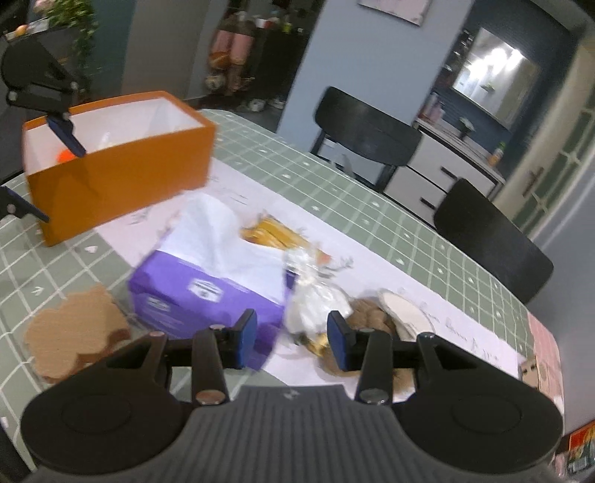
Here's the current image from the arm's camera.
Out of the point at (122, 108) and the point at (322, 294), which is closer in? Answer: point at (322, 294)
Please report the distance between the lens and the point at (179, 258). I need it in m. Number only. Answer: 0.240
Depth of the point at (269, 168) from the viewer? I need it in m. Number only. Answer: 0.562
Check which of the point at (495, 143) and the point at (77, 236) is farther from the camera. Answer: point at (495, 143)
